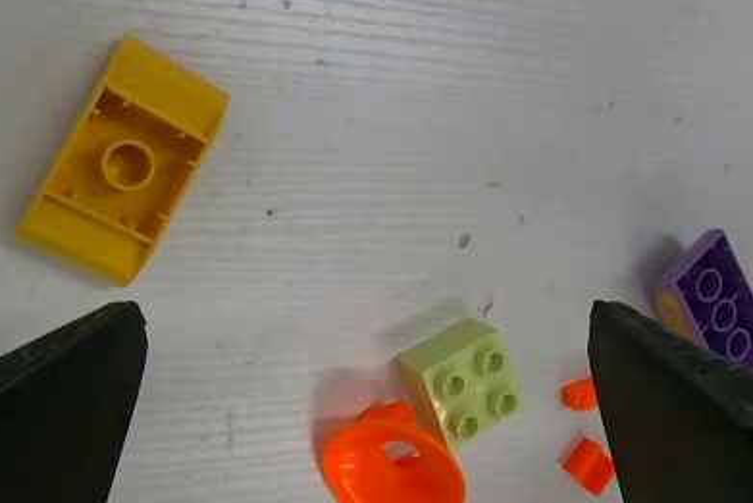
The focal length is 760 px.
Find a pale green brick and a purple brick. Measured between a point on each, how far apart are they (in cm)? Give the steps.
Pale green brick: at (459, 380), depth: about 24.5 cm
Purple brick: at (703, 297), depth: about 28.9 cm
Difference across the image: about 10.1 cm
Depth difference = 28.9 - 24.5 = 4.4 cm
Distance = sqrt(difference across the image^2 + depth difference^2) = sqrt(10.1^2 + 4.4^2) = 11.0 cm
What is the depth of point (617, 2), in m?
0.278
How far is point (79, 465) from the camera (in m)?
0.121
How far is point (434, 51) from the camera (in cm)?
24.8
